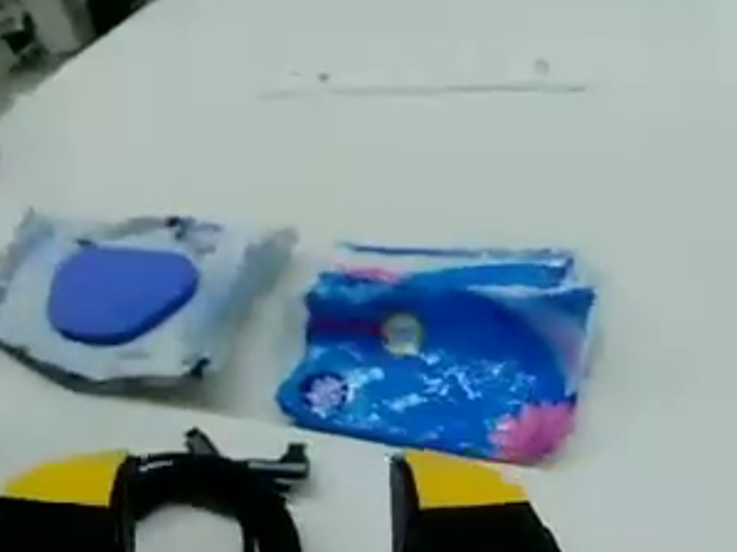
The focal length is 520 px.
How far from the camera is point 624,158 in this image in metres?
0.302

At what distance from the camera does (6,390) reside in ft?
0.798

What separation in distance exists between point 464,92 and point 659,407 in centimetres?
28.2

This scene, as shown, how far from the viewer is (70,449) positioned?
21.5cm

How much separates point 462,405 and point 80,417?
0.183 m

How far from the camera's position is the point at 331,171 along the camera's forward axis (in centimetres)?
34.2

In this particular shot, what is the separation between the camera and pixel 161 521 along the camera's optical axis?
0.620 ft

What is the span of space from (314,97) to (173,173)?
136mm

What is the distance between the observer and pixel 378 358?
227 mm

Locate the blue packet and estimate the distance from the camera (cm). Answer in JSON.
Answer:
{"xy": [444, 351], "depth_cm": 22.4}

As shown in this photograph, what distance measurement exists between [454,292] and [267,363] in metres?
0.093

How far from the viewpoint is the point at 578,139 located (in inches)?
12.74

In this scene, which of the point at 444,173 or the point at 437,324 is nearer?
the point at 437,324

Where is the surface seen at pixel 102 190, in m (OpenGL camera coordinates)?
(-0.212, 0.066, -0.375)

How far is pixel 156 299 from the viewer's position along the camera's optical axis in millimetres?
263

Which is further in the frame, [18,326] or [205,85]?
[205,85]

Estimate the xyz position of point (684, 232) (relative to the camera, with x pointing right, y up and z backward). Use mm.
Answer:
(178, 17, -253)

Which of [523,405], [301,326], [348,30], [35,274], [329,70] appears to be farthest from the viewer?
[348,30]
